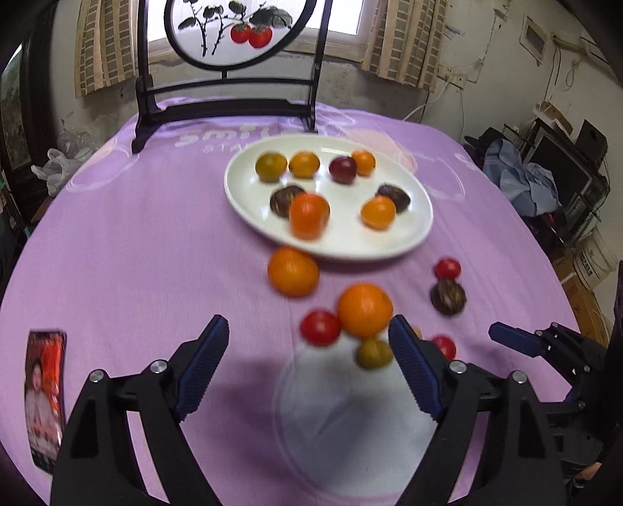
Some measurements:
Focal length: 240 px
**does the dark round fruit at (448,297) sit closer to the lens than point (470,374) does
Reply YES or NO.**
NO

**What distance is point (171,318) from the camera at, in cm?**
About 17.2 centimeters from the camera.

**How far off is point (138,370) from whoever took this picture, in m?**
That's 0.138 meters.

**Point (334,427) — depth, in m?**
Looks like 0.139 meters.

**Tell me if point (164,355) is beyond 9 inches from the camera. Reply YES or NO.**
NO

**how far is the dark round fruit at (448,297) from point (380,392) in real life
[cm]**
That's roughly 11.2 centimeters.

